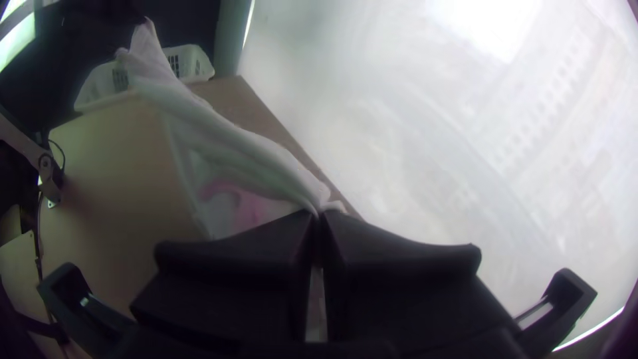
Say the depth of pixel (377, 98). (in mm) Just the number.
645
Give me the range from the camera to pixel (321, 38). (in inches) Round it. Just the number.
28
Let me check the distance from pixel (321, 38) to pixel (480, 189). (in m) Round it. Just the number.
0.67
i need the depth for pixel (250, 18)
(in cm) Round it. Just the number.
97
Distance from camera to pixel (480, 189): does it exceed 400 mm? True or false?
True
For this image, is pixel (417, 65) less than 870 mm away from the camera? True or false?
True
